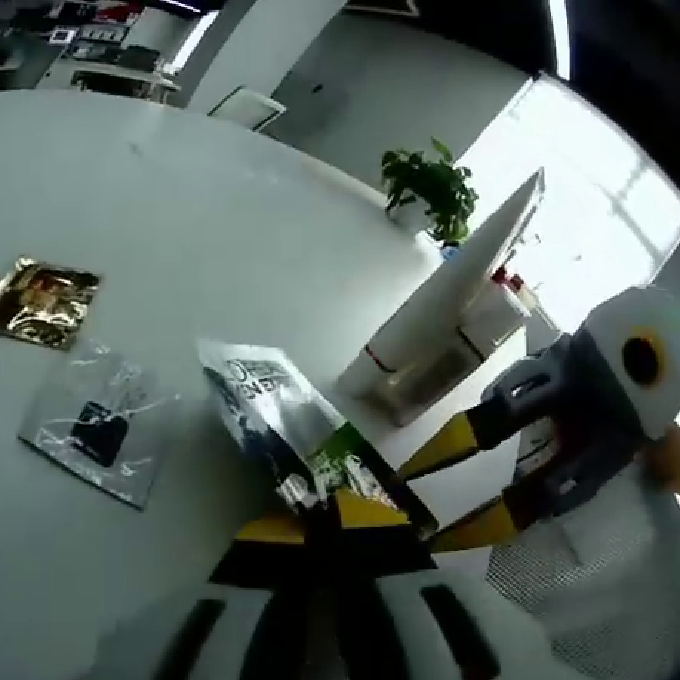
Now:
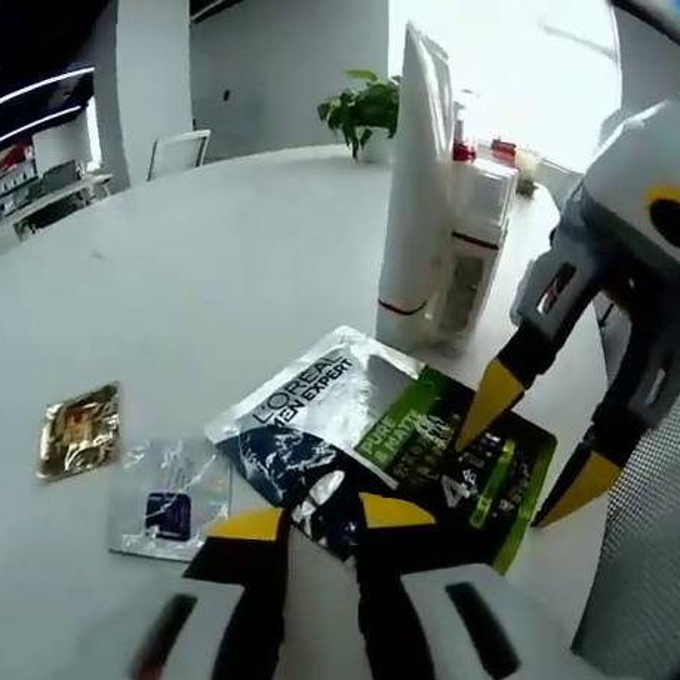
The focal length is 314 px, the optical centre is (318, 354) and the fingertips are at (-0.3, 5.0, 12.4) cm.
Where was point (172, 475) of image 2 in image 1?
[118, 395]
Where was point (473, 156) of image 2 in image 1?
[504, 282]
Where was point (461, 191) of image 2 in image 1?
[481, 303]
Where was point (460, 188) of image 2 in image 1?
[482, 301]
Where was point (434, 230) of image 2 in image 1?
[444, 319]
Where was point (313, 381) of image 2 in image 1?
[266, 375]
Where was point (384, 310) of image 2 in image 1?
[366, 355]
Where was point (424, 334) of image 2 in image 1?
[380, 393]
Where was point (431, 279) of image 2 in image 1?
[419, 354]
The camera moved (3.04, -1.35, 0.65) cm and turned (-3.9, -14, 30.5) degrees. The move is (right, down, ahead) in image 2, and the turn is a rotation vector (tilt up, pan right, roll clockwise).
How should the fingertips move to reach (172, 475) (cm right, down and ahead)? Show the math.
In image 1: (118, 395)
Lens distortion: large, but it mostly cancels out here
Without the rotation = (118, 395) rotated by (3.9, 14, -30.5) degrees = (248, 437)
Parallax in x = 248 - 172 = 76 px
Pixels from centre = 248 - 318 = -70 px
Depth = (focal length * move right - pixels from centre * move ahead) / parallax = (314 * 3.04 - (-70) * 0.65) / 76 = (954.56 - (-45.5)) / 76 = 1000.06 / 76 = 13.2 cm
Right of the camera: about -7.1 cm
Down from the camera: about 5.9 cm
Offset = (right, down, depth) - fingertips = (-7.1, 5.9, 13.2) - (-0.3, 5.0, 12.4) = (-6.8, 0.9, 0.8) cm
Between the fingers? no
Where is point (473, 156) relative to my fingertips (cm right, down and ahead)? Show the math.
In image 1: (504, 282)
Lens distortion: too large to triangulate
Depth: about 14.3 cm
Right of the camera: about 9.3 cm
Down from the camera: about -11.9 cm
Offset = (right, down, depth) - fingertips = (9.3, -11.9, 14.3) - (-0.3, 5.0, 12.4) = (9.6, -16.9, 1.9) cm
Between the fingers? no
